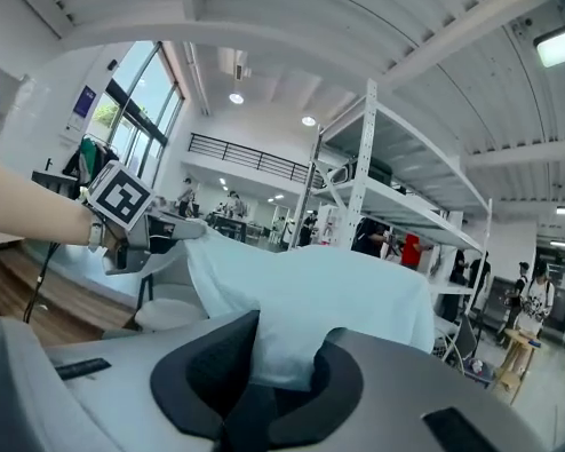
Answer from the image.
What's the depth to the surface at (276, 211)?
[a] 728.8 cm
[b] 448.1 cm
[a] 728.8 cm
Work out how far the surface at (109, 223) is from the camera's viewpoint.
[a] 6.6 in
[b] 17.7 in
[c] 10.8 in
[a] 6.6 in
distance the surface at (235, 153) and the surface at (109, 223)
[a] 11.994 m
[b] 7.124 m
[b] 7.124 m
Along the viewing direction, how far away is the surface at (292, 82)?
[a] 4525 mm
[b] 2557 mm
[a] 4525 mm
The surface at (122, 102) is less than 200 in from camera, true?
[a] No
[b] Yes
[b] Yes
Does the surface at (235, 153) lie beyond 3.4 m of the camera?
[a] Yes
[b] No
[a] Yes
